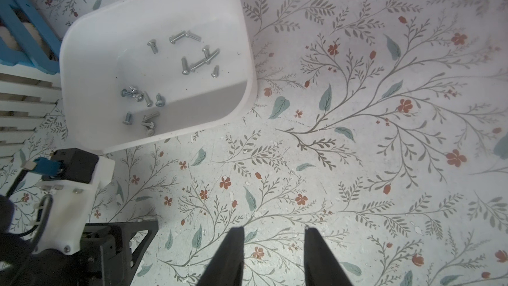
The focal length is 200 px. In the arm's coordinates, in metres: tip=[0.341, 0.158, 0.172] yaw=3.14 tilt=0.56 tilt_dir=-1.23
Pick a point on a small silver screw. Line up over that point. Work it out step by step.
Small silver screw: pixel (152, 44)
Going straight down, the gripper lands at: (299, 178)
Gap right in the picture ~ -0.210 m
Gap up in the picture ~ 0.175 m
Picture right, in the arm's axes = (cos(yaw), sin(yaw)) = (cos(3.14), sin(3.14)) = (-1.000, 0.002)
Picture up, in the arm's axes = (-sin(yaw), cos(yaw)) = (-0.002, -1.000)
Move = gap right * picture right + gap up * picture up = -0.210 * (-1.000, 0.002) + 0.175 * (-0.002, -1.000) = (0.210, -0.175) m
Target = tip + move = (0.341, 0.158) + (0.210, -0.175) = (0.551, -0.017) m
Length of the move = sqrt(0.210**2 + (-0.175)**2) = 0.273 m
Lined up already (within 0.02 m)? 0.273 >= 0.02, so no
